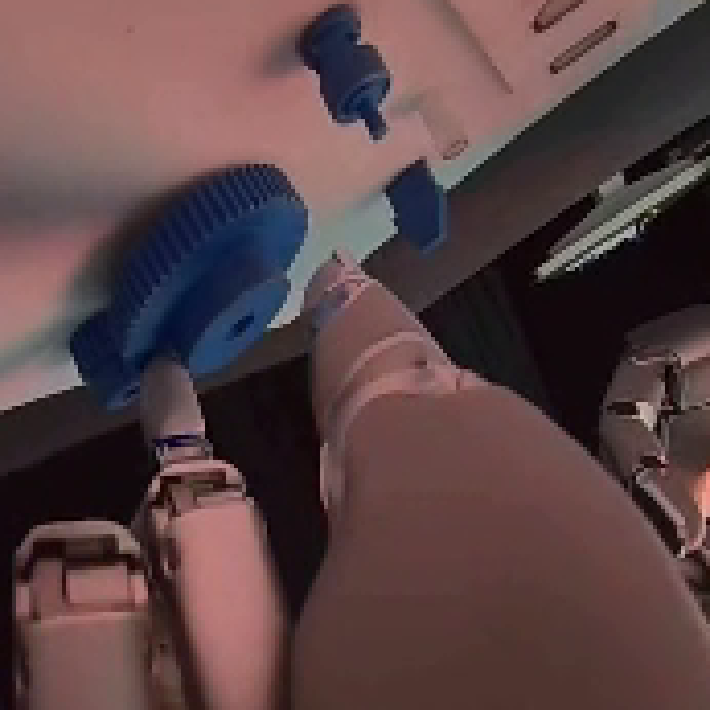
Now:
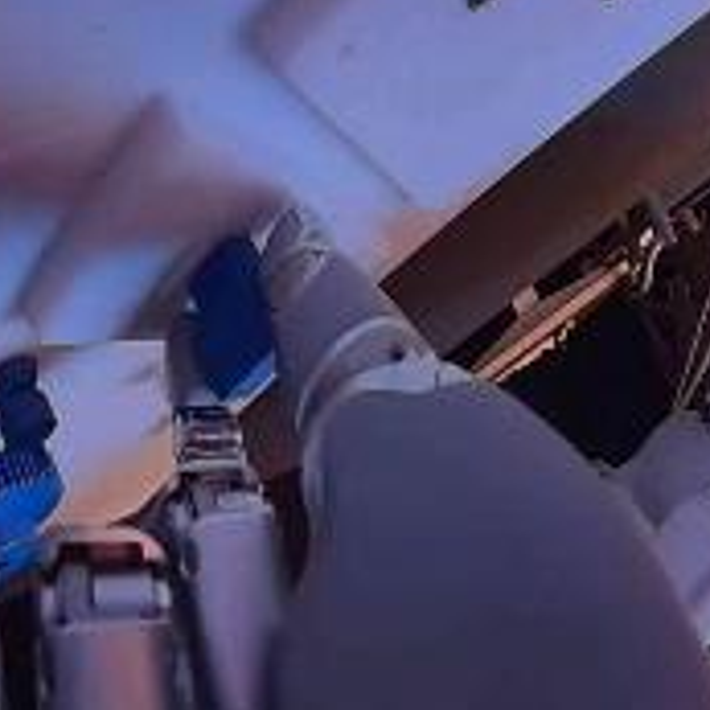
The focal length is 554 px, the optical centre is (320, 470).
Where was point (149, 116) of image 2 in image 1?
out of view
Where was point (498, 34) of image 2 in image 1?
out of view
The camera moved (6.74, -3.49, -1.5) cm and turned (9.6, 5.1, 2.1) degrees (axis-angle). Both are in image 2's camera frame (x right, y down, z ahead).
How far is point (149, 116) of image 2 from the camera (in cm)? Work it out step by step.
In image 1: out of view, so can't triangulate
Depth ≈ 8.6 cm
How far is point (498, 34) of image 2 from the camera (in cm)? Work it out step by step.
In image 1: out of view, so can't triangulate
Depth ≈ 10.9 cm
